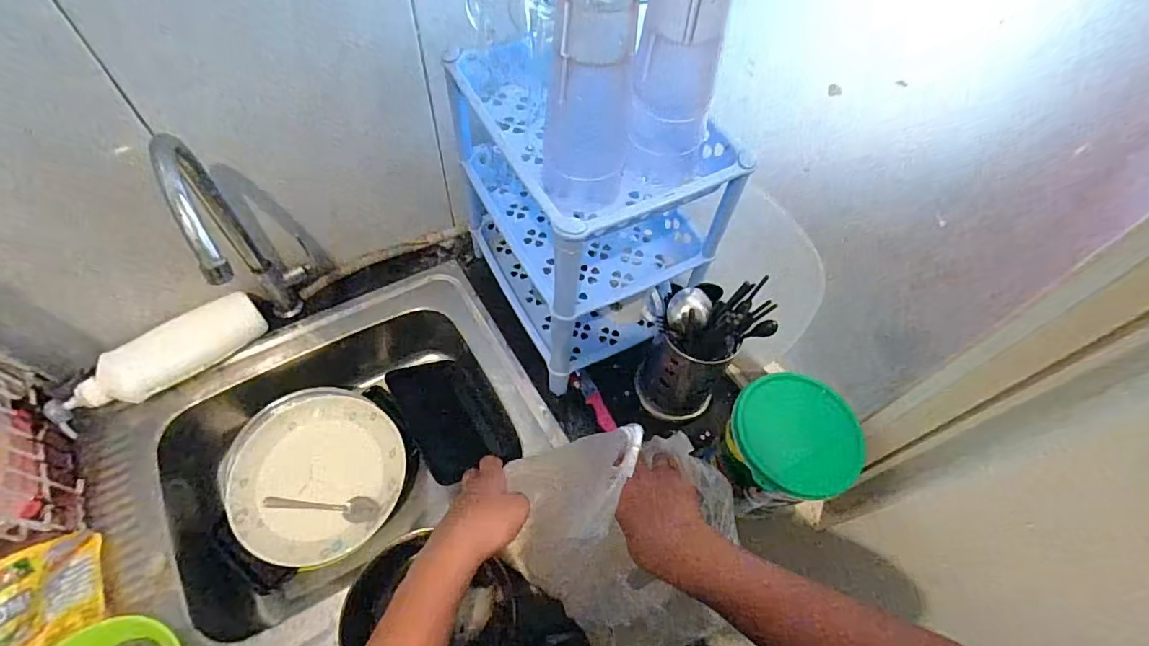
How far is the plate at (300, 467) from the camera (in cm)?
70.2
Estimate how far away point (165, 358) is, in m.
0.648
